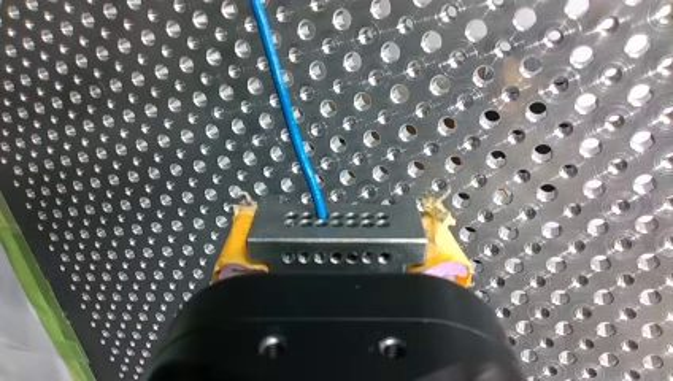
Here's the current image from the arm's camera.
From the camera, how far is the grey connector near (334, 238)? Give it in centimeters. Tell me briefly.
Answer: The estimated depth of the grey connector near (334, 238) from the camera is 11.0 centimeters.
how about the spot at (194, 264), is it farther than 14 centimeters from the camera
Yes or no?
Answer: yes
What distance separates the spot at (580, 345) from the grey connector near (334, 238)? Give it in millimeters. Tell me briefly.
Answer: Between the spot at (580, 345) and the grey connector near (334, 238), the distance is 206 millimeters.
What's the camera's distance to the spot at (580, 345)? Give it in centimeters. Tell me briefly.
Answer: In this image, the depth of the spot at (580, 345) is roughly 25.6 centimeters.
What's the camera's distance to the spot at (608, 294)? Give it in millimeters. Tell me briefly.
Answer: The distance between the lens and the spot at (608, 294) is 239 millimeters.
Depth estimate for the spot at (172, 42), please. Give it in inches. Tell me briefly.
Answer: In camera coordinates, the spot at (172, 42) has a depth of 10.8 inches.
